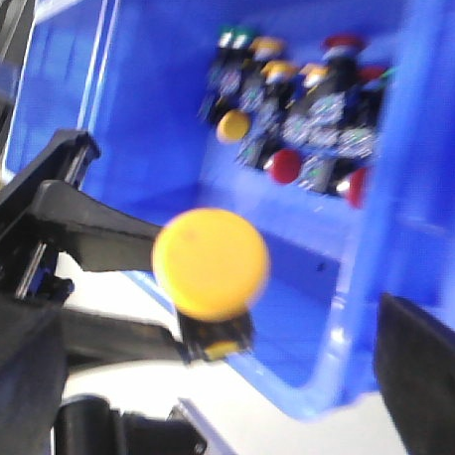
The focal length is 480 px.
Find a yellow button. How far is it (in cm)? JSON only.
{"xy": [211, 260], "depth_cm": 14.9}
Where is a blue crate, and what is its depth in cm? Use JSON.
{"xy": [120, 53], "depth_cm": 54.7}
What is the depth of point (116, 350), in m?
0.174
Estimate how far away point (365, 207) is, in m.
0.227
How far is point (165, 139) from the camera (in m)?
0.586
